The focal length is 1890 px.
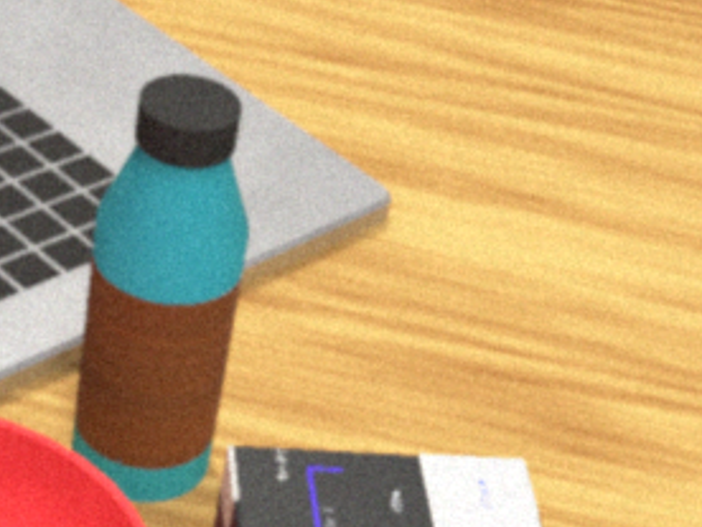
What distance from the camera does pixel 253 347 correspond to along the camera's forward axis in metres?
0.682

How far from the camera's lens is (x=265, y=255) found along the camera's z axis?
710mm

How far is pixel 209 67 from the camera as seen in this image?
0.809m

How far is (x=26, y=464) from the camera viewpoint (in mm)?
555

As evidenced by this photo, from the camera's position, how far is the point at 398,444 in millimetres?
654
